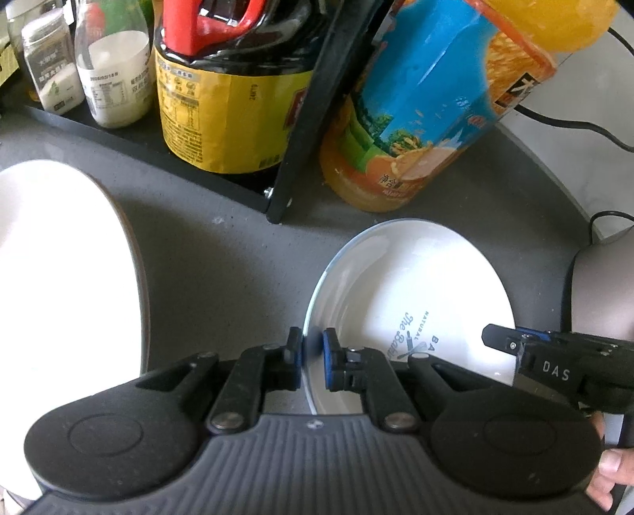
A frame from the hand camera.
(1) Say whether the point at 397,194 sits closer to the lens than the soy sauce jug located at 226,107 does.
Solution: No.
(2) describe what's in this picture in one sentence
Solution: A black gripper is over a grey counter with white dishes, a black rack of condiments and a bottle with an orange and blue label, and a hand is holding a second gripper on the right.
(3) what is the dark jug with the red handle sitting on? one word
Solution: Rack
